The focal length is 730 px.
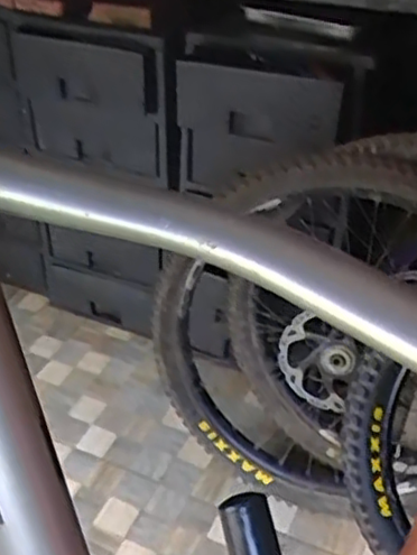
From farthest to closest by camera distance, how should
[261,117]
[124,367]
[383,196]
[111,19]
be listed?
[124,367] → [111,19] → [261,117] → [383,196]

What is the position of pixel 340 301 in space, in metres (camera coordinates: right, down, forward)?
(0.030, 0.005, 0.166)

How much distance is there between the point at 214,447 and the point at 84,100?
2.324 ft

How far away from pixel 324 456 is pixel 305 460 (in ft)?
0.118

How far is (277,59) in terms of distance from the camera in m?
1.413

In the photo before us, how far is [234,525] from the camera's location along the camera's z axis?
1.273ft

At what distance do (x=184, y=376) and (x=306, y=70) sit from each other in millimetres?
638

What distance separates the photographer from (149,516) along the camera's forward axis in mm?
1354

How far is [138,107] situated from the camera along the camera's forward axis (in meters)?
1.364

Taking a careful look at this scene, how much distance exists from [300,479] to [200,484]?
205 millimetres

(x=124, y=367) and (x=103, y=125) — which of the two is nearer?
(x=103, y=125)

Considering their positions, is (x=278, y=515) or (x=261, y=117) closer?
(x=261, y=117)

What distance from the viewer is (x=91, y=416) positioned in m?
1.538

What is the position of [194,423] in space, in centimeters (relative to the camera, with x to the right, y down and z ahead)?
(-2.6, 26.9, 136.9)

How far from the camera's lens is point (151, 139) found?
4.593 feet

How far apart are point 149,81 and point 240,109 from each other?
0.611 ft

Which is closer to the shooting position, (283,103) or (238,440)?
(283,103)

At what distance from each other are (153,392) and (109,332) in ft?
0.627

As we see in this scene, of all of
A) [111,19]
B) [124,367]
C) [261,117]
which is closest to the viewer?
[261,117]

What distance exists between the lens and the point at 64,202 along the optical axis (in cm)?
19.2

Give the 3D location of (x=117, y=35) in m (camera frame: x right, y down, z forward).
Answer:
(-0.173, -0.459, 1.362)

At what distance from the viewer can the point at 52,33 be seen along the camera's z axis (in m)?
1.420

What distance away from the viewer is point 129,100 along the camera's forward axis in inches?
53.81
